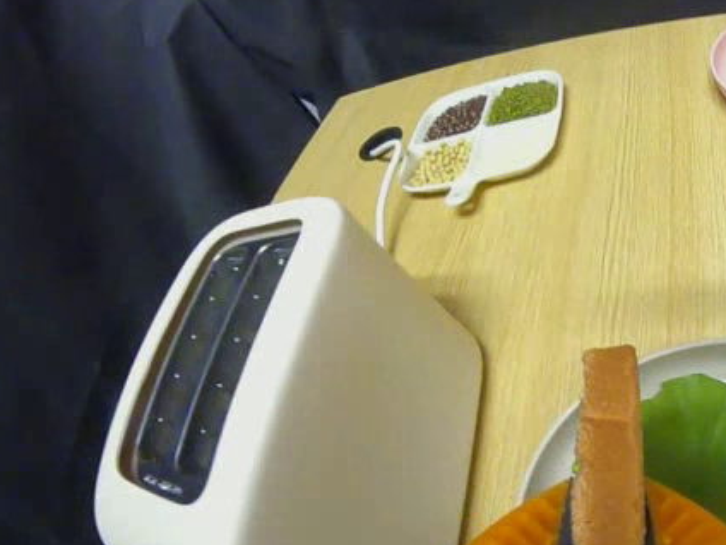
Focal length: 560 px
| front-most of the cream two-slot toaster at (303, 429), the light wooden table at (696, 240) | The cream two-slot toaster. |
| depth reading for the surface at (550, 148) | 422 mm. |
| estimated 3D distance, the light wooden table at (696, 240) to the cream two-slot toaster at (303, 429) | 271 mm. |
